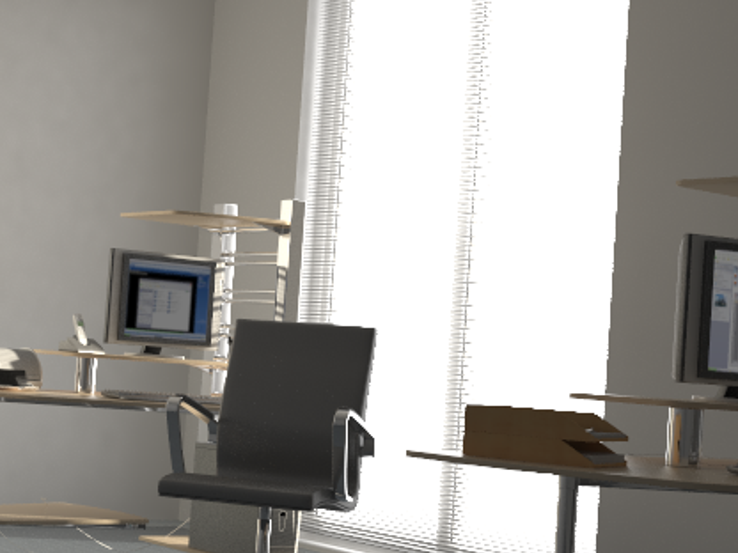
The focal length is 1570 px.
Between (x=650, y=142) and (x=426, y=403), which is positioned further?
(x=426, y=403)

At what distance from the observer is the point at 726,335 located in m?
4.10

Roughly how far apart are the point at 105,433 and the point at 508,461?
15.5 feet

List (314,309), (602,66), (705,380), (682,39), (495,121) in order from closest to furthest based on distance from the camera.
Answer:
(705,380) → (682,39) → (602,66) → (495,121) → (314,309)

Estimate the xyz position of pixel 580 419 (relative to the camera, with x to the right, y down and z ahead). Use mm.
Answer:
(490, 334, 3746)

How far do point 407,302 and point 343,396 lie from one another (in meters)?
2.24

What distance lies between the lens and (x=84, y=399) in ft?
17.9

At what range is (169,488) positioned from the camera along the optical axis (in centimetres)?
469

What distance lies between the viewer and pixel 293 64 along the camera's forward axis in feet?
25.7

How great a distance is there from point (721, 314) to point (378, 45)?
145 inches

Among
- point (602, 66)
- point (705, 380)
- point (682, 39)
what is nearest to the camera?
point (705, 380)

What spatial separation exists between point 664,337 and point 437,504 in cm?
155

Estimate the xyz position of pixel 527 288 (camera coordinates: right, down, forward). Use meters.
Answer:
(0.65, 0.05, 6.61)

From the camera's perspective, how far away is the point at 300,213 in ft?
20.9

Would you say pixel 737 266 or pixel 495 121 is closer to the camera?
pixel 737 266

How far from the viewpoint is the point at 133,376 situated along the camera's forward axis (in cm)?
805

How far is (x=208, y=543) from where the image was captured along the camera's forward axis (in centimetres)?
618

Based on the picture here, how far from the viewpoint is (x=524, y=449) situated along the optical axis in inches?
141

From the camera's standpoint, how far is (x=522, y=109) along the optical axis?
266 inches

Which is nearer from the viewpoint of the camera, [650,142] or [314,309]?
[650,142]

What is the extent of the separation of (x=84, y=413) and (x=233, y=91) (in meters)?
1.85

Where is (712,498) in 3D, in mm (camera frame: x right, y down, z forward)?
(1214, 794, 5769)

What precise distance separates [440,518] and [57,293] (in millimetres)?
2274
